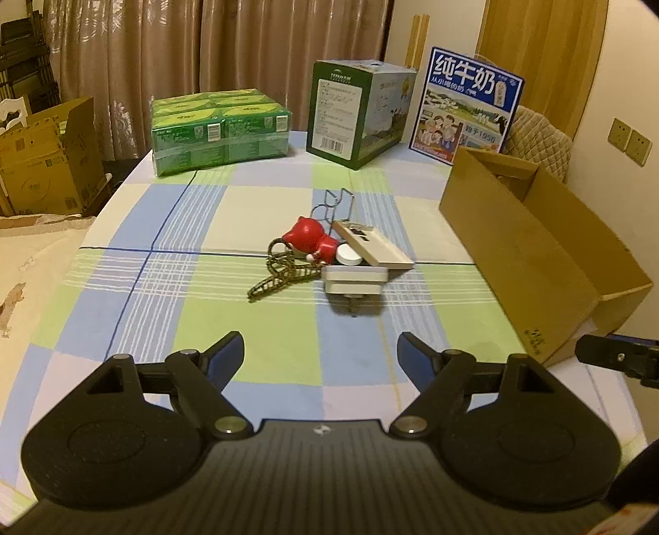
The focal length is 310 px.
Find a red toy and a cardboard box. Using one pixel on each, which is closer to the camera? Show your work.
Red toy: at (307, 236), depth ~ 36.9 cm
Cardboard box: at (564, 279), depth ~ 25.1 cm
Comparison: 25.1 < 36.9
Answer: cardboard box
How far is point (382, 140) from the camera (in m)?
0.64
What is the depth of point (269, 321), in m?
0.31
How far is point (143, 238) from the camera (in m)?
0.38
